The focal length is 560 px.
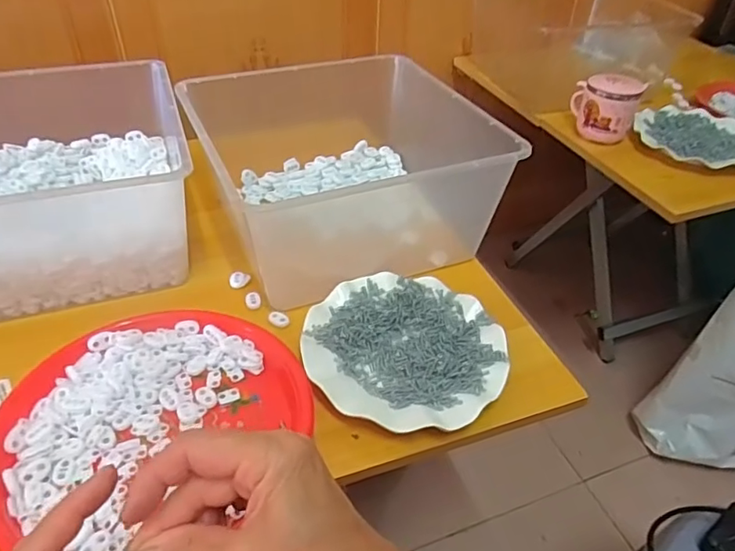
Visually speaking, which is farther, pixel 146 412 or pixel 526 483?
pixel 526 483

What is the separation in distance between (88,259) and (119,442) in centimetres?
19.0

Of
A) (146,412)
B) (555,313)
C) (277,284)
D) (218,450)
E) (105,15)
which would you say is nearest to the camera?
(218,450)

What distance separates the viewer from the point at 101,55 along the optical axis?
0.858 metres

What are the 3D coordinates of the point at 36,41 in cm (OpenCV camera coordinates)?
(-48.0, -33.9, 81.4)

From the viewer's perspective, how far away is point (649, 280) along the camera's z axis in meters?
1.264

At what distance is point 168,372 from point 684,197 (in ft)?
2.163

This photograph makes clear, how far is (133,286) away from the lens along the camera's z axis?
1.840 feet

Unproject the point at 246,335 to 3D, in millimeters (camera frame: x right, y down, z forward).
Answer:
(-111, 55, 514)

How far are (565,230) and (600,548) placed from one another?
609mm

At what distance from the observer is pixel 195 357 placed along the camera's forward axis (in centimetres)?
50.4

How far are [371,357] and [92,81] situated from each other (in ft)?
1.569

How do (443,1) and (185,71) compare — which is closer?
(185,71)

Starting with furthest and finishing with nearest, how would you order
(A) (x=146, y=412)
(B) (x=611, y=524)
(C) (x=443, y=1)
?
(C) (x=443, y=1), (B) (x=611, y=524), (A) (x=146, y=412)

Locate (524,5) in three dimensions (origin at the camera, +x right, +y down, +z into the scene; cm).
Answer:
(29.3, -50.3, 105.0)

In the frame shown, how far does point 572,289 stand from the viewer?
1.231 metres

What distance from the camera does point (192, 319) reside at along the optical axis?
1.707 feet

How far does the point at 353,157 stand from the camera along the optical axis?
2.448ft

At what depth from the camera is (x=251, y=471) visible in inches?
9.87

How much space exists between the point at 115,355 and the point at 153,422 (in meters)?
0.075

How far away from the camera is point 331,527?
24.3cm

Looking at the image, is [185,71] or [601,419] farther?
[601,419]

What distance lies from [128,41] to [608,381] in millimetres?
1076
